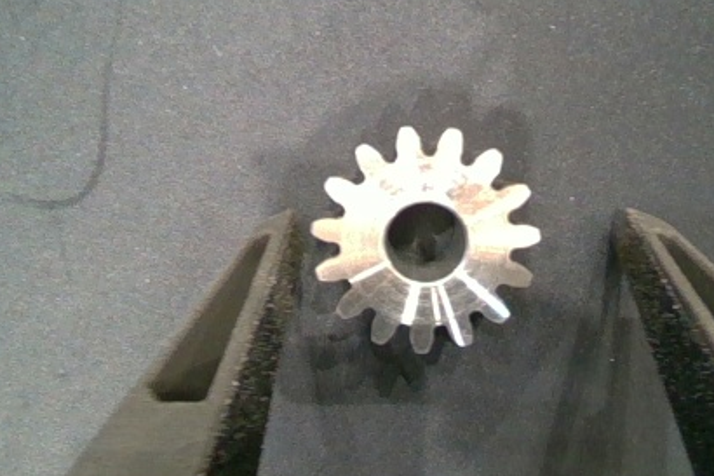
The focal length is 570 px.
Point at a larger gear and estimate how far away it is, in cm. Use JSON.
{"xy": [424, 234], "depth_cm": 11.4}
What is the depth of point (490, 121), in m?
0.125
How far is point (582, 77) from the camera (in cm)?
12.4
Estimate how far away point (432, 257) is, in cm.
11.5
